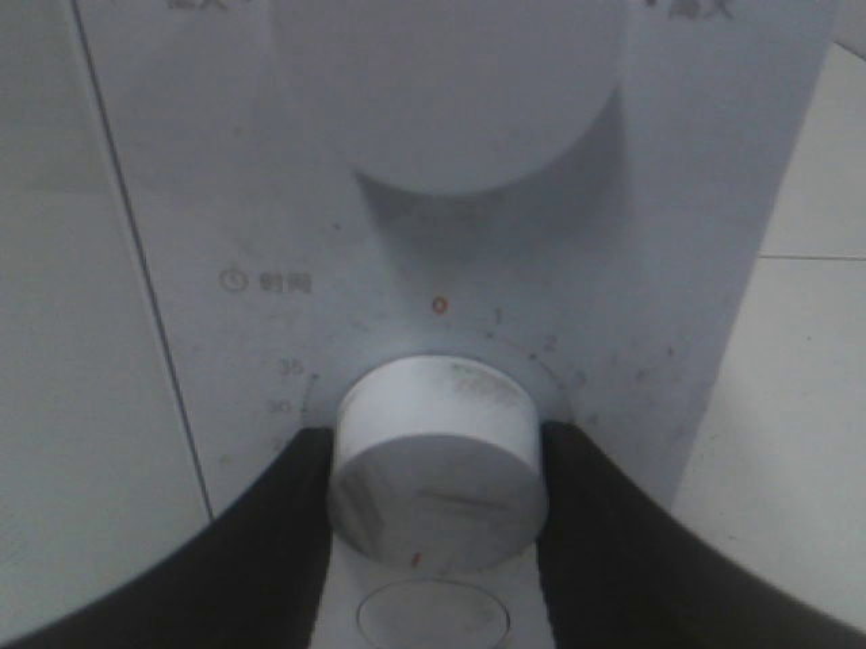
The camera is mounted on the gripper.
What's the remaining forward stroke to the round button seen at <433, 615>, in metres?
About 0.018 m along the axis.

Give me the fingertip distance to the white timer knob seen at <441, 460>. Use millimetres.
Estimated at 19 mm.

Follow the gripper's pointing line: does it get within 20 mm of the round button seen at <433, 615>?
No.

